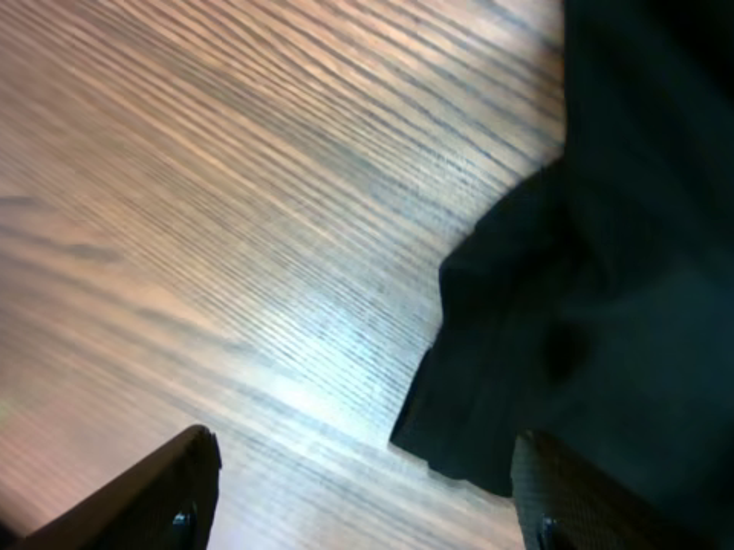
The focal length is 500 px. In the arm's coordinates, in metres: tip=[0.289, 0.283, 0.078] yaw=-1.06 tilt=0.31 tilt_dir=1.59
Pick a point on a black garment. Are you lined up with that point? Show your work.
Black garment: pixel (649, 281)
Where the gripper would land: (432, 304)
Offset right in the picture ≈ 0.067 m
Offset up in the picture ≈ 0.015 m
Picture right, in the arm's axes = (cos(yaw), sin(yaw)) = (cos(-1.06), sin(-1.06)) = (0.489, -0.872)
Picture up, in the arm's axes = (-sin(yaw), cos(yaw)) = (0.872, 0.489)
Move = offset right × picture right + offset up × picture up = 0.067 × (0.489, -0.872) + 0.015 × (0.872, 0.489) = (0.046, -0.051) m
New position = tip + move = (0.289, 0.283) + (0.046, -0.051) = (0.335, 0.232) m
Distance to move = √(0.046² + (-0.051)²) = 0.069 m
Lined up (within 0.02 m)? 0.069 ≥ 0.02, so no
